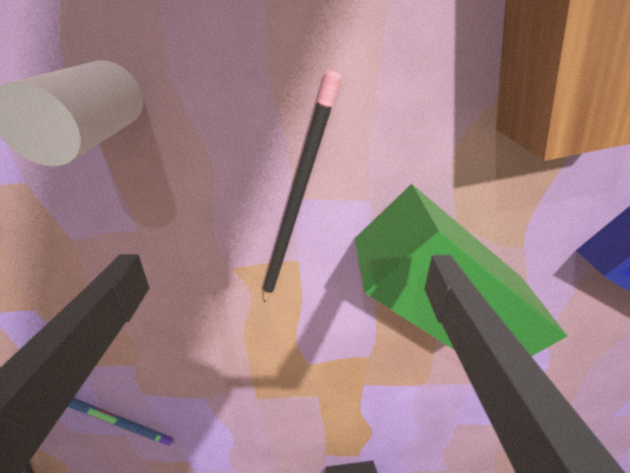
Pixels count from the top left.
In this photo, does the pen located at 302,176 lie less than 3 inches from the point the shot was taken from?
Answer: no
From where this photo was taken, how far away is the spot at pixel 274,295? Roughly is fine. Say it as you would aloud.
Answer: nine inches
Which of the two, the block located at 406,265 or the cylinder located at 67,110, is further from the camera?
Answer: the block
